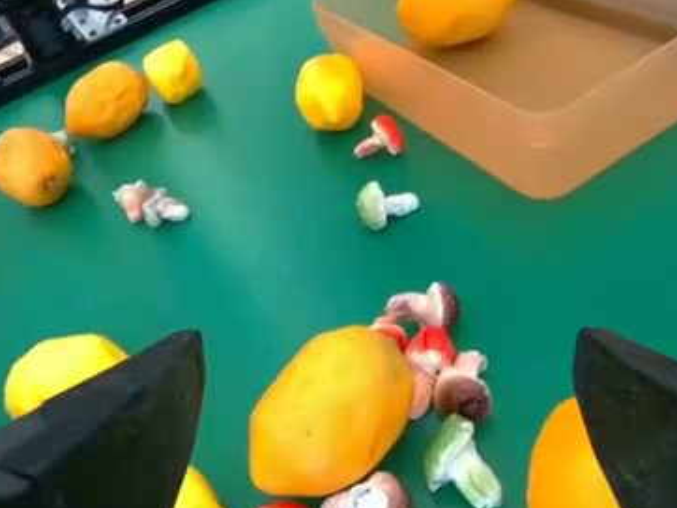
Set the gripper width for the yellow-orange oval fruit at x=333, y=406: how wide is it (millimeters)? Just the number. 53
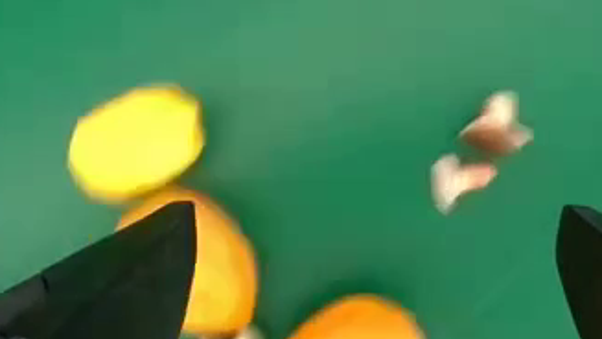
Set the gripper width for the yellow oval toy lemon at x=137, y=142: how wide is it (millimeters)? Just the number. 65
